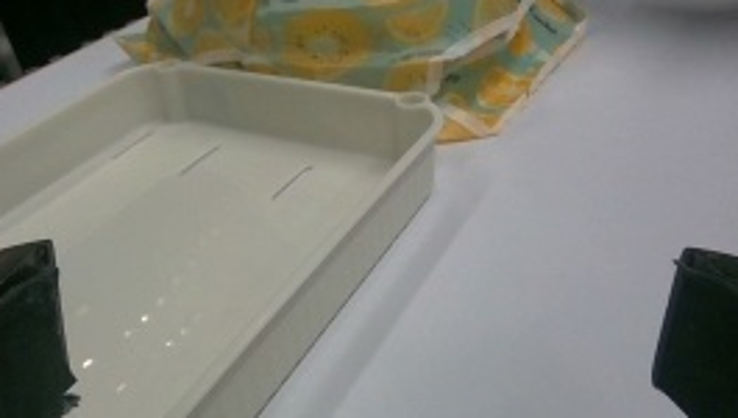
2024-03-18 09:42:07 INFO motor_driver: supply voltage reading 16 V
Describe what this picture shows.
An off-white tray sits on a white surface in front of a teal and yellow fruit-patterned item with pale trim, with two dark gripper jaws at the lower left and right edges.
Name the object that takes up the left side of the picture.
It is a shallow, off-white tray with raised sides and rounded corners.
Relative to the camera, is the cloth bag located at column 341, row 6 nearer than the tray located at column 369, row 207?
Nope
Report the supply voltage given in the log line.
The supply voltage is 16 V.
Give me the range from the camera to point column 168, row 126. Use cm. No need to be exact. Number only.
37
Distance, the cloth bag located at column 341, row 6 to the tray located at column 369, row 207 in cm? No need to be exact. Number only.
13
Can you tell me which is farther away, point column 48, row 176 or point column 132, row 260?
point column 48, row 176
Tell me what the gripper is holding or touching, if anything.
The gripper doesn't appear to be holding anything, as its dark jaws are wide apart with nothing gripped between them.
